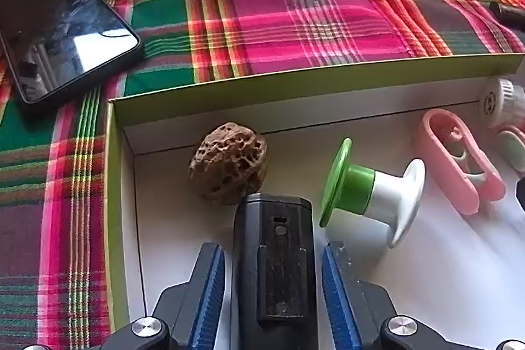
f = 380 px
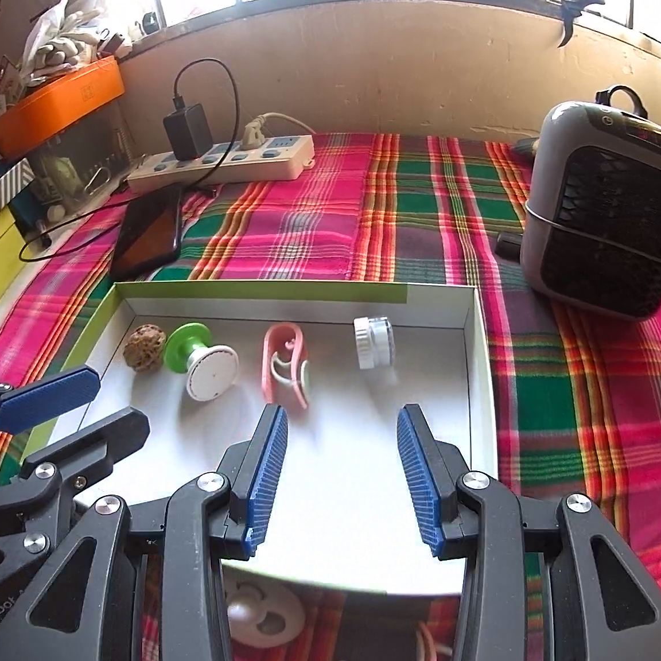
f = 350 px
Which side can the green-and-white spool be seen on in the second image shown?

left

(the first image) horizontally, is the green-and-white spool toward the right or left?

right

